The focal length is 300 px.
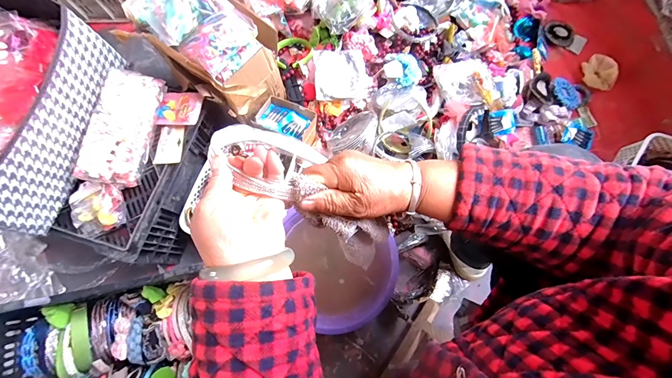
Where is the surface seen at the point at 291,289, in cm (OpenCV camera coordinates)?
(-3.5, 7.8, 23.6)

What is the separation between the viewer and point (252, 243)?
0.807ft

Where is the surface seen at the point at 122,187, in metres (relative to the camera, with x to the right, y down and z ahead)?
(-0.429, -0.003, 0.612)

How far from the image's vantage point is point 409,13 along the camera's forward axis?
901 mm

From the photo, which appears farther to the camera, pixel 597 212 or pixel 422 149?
pixel 422 149

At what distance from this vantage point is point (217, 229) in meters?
0.233

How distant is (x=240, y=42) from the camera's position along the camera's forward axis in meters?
0.628

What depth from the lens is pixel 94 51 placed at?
0.592 metres

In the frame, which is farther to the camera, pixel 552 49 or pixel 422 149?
pixel 552 49

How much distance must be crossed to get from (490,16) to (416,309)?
33.91 inches

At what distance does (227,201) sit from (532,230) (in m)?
0.272

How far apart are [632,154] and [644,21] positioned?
0.571m

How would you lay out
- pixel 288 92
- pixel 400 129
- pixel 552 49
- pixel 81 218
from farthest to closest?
pixel 552 49 → pixel 288 92 → pixel 400 129 → pixel 81 218

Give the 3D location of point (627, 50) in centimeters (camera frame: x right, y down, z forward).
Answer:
(88.4, -42.1, 92.1)

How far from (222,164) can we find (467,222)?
9.13 inches

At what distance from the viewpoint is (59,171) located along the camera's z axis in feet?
1.887

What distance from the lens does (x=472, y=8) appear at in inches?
35.42

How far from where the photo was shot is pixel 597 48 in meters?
0.933

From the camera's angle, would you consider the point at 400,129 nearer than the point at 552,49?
Yes

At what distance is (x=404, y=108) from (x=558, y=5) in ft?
2.245

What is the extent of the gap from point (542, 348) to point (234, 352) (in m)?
0.216

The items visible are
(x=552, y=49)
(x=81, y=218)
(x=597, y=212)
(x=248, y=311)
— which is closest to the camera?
(x=248, y=311)

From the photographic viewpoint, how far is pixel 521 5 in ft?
3.110
